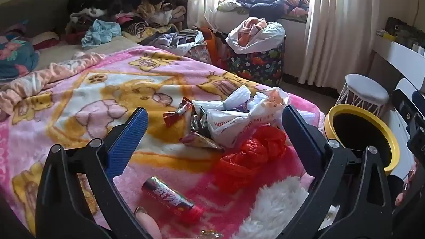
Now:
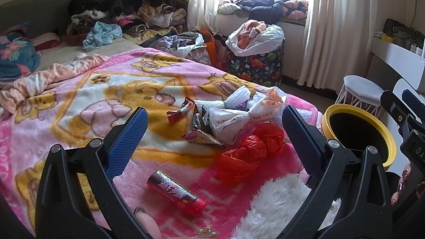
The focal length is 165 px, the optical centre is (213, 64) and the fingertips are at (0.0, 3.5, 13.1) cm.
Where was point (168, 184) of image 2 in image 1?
[163, 191]
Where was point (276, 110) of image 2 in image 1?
[277, 112]
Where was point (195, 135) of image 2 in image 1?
[192, 138]
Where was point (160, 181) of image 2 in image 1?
[154, 188]
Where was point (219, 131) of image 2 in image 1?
[217, 134]
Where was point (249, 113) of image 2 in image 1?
[249, 115]
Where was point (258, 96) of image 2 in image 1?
[258, 96]
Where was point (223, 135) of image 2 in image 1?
[222, 138]
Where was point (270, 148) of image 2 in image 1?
[271, 152]
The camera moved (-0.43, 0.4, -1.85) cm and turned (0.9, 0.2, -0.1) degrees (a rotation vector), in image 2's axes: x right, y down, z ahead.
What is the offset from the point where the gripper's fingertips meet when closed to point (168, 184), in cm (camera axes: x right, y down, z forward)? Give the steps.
Match in image 1: (163, 191)
Lens distortion: too large to triangulate
Estimated depth ≈ 18.5 cm
Right of the camera ≈ -6.4 cm
Down from the camera ≈ 17.4 cm
From the fingertips = (right, down, depth) - fingertips = (-6.4, 17.4, 18.5) - (0.0, 3.5, 13.1) = (-6.4, 13.9, 5.4) cm
Between the fingers? no
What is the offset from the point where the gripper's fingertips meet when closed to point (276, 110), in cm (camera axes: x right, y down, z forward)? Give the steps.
Match in image 1: (277, 112)
Lens distortion: small
With the camera's turn undone = (277, 112) rotated by (-0.9, -0.2, 0.1) degrees = (277, 115)
Shift in y = 115 - 110 = 5 px, too small to triangulate
Estimated depth ≈ 28.9 cm
Right of the camera ≈ 12.0 cm
Down from the camera ≈ 8.7 cm
From the fingertips = (right, down, depth) - fingertips = (12.0, 8.7, 28.9) - (0.0, 3.5, 13.1) = (12.0, 5.2, 15.8) cm
Between the fingers? no
